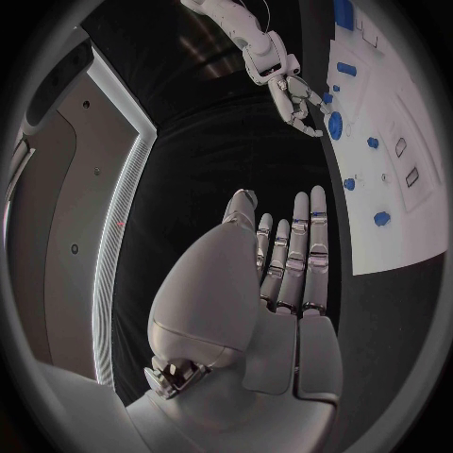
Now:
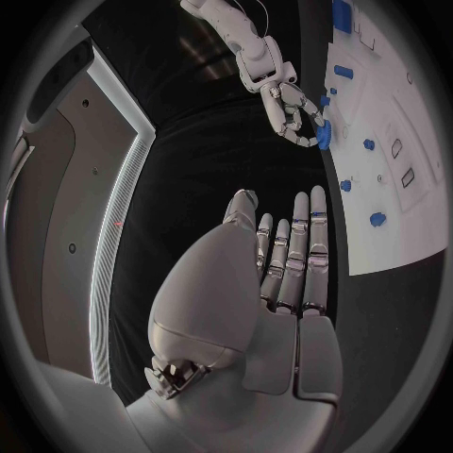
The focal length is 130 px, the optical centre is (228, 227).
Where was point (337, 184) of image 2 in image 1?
[340, 182]
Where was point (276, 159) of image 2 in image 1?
[279, 157]
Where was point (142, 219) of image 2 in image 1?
[144, 219]
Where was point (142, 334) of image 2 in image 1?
[144, 334]
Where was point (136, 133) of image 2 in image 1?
[137, 133]
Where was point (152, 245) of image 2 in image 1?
[154, 245]
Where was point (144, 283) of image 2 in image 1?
[147, 283]
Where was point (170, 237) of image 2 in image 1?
[172, 236]
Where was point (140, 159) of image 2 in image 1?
[141, 159]
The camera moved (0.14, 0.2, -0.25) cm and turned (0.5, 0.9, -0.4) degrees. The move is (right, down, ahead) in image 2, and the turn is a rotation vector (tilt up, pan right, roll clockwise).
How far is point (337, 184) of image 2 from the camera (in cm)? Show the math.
Match in image 1: (340, 182)
Lens distortion: too large to triangulate
Depth by eye ≈ 24.6 cm
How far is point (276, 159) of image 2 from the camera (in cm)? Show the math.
Match in image 1: (279, 157)
Lens distortion: too large to triangulate
Depth by eye ≈ 67.4 cm
